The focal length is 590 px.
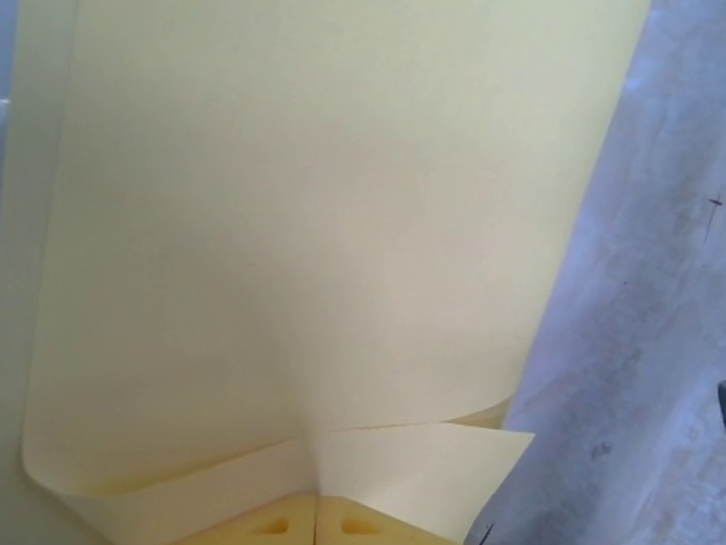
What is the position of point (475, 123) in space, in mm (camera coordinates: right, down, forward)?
(16, -22, 89)

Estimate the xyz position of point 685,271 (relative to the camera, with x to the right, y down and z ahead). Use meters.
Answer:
(0.090, 0.000, 0.171)

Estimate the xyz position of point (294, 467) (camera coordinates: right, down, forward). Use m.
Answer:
(-0.010, 0.029, 0.084)

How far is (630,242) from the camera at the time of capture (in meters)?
0.14

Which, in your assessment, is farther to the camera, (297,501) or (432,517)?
(432,517)

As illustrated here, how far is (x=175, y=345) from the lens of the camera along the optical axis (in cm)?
6.5

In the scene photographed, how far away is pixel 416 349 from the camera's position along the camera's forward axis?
0.10 metres

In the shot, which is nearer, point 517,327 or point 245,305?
point 245,305

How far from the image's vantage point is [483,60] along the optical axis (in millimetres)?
87

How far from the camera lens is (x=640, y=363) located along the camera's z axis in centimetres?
17.1

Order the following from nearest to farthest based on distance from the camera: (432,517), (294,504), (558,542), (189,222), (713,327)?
(189,222) → (294,504) → (432,517) → (558,542) → (713,327)

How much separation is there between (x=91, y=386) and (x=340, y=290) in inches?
1.36

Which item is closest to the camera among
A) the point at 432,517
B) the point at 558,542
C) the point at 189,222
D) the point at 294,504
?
the point at 189,222

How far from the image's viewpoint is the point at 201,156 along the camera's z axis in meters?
0.06

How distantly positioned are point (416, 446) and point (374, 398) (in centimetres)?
1.8

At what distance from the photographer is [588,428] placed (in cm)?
16.0

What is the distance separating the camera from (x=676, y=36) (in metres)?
0.13

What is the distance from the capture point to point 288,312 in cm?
7.5

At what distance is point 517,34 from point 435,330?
0.153ft

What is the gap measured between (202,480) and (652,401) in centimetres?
16.2

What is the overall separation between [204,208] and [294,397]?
3.1 cm

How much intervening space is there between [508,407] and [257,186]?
0.08 m

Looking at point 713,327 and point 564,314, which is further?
point 713,327
